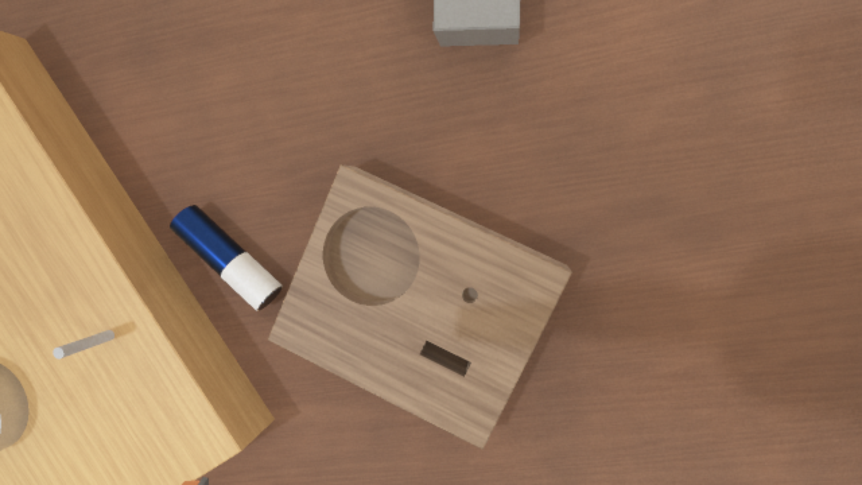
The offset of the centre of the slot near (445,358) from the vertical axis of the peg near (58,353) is 13.0cm.
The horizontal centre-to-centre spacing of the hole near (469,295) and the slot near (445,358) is 2.6cm.
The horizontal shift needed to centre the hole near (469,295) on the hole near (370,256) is 3.9cm.
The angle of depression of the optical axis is 80°.
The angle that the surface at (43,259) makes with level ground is 0°.
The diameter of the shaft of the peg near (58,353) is 0.4cm.
